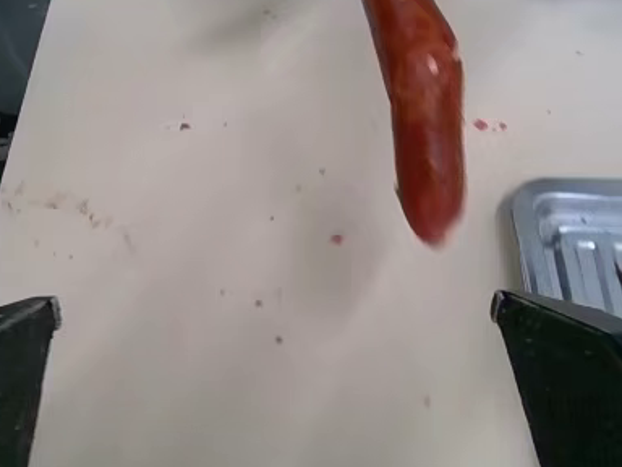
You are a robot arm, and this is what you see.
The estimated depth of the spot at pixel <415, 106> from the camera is 0.128 m.
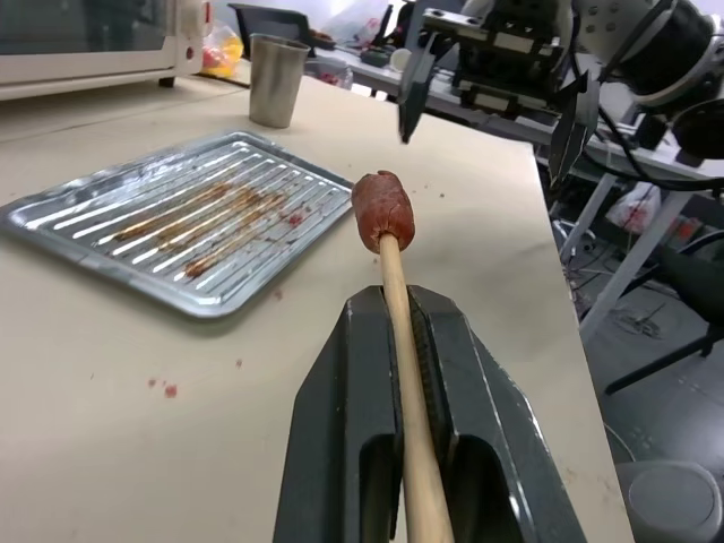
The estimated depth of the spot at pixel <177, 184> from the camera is 0.324 m.
